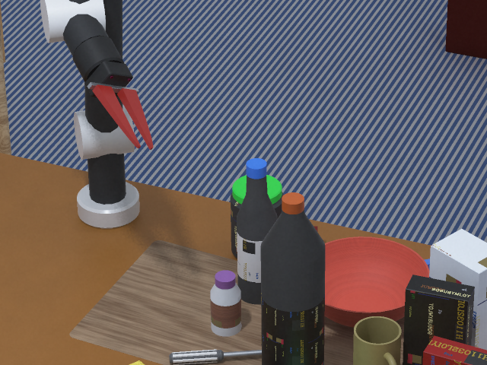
Could you estimate how far the bottle at <293, 288> is from the camera? In m, please.
=> ~2.74 meters.
Estimate depth: the surface at <361, 344>. In m, please.
=> ~2.79 meters.
does the camera sit more than 1 meter from the surface at <370, 296>
=> Yes.
Depth estimate for the bowl at <368, 278>, please. In m, please.
=> ~3.07 meters.
What depth does the camera see the surface at <426, 344> at? In m, please.
=> ~2.80 meters.
